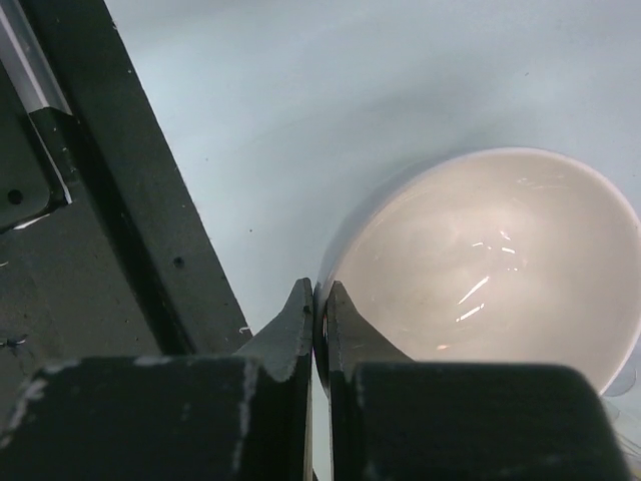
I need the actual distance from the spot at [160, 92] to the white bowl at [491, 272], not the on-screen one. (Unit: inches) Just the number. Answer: 6.6
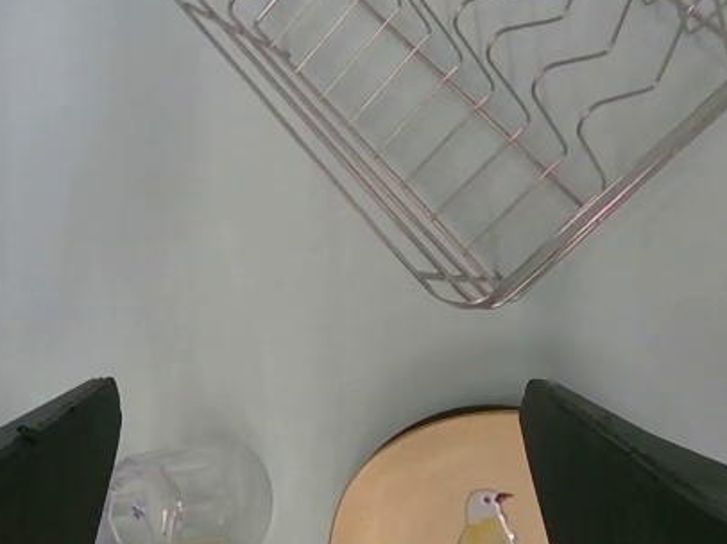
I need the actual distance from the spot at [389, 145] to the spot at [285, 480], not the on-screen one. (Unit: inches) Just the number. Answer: 9.1
